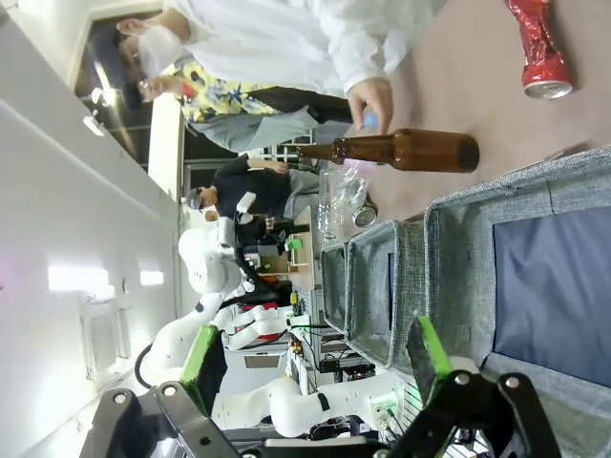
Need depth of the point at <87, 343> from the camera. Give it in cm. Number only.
227.4
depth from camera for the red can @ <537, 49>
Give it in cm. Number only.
23.5
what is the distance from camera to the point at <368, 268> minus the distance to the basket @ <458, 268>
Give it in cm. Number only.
32.7
